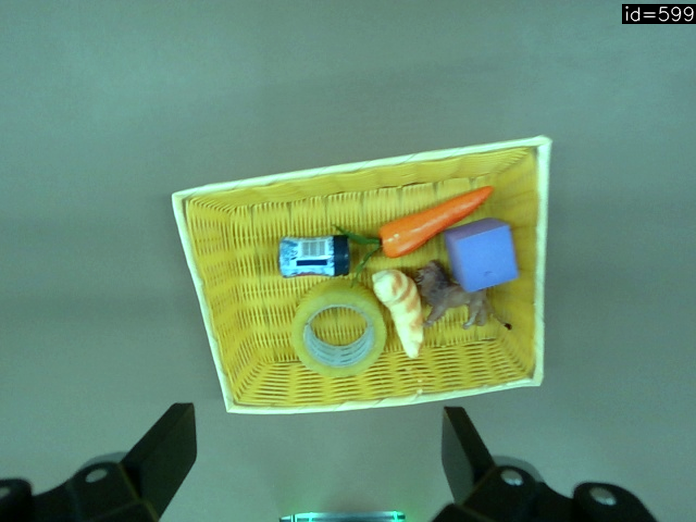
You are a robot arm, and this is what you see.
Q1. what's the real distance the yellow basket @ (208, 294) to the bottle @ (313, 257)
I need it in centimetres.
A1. 12.8

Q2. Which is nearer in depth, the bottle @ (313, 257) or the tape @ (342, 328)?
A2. bottle

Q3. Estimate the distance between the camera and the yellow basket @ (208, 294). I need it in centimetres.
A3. 47.7

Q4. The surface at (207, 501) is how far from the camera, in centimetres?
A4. 62.9

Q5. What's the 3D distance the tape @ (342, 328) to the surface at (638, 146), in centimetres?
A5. 41.4

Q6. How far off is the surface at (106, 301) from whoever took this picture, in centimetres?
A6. 53.3

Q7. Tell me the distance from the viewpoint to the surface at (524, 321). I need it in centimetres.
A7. 49.6

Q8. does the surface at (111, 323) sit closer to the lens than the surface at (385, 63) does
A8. no

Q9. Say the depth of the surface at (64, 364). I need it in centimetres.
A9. 55.8

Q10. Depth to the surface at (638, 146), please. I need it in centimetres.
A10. 48.2

